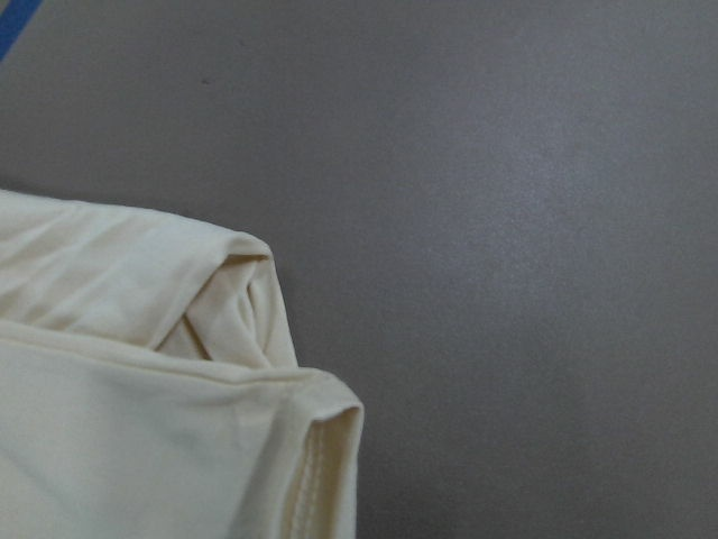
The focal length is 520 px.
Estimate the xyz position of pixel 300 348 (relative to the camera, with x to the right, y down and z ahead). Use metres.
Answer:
(-0.020, 0.027, 0.174)

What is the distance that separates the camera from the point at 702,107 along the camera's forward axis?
8.26 inches

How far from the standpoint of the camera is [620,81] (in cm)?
20.9

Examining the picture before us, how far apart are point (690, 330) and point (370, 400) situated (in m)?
0.12

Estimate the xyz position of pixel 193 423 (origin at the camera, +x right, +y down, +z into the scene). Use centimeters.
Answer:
(-5.0, 4.7, 15.5)

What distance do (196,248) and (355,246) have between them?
0.05 meters

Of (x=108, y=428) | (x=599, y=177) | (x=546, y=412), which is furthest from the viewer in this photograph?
(x=599, y=177)

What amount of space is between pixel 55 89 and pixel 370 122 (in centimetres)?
11.4

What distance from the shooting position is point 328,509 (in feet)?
0.50

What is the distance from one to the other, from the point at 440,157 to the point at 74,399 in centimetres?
14.6

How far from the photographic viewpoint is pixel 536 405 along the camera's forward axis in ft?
0.58

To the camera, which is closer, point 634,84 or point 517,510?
point 517,510

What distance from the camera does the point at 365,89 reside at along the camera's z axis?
197 millimetres

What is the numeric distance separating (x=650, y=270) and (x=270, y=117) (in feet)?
0.50

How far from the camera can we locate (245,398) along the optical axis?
0.15m

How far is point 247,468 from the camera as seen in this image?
0.16 m

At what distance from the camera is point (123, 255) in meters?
0.16

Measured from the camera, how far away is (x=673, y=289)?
7.55 inches

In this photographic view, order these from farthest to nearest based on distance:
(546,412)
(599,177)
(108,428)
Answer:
1. (599,177)
2. (546,412)
3. (108,428)

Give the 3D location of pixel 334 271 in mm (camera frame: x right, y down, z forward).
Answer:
(-9, 1, 181)

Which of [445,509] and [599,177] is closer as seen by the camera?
[445,509]
